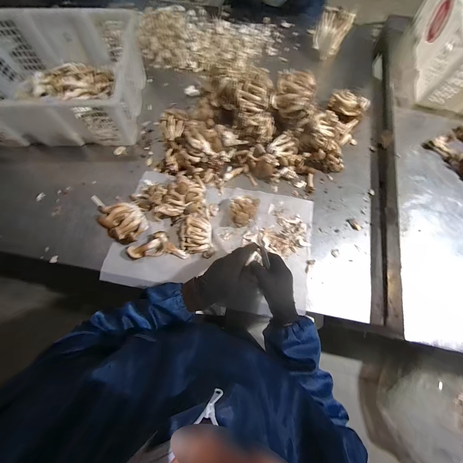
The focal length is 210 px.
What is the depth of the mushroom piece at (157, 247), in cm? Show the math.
Endpoints: (126, 253), (188, 254)
True size ≈ 15.2 cm
Size in the image = √((188 - 126)² + (254 - 253)²) = 62 px
Distance = focal length · true size / size in the image = 210 · 15.2 / 62 = 51.5 cm
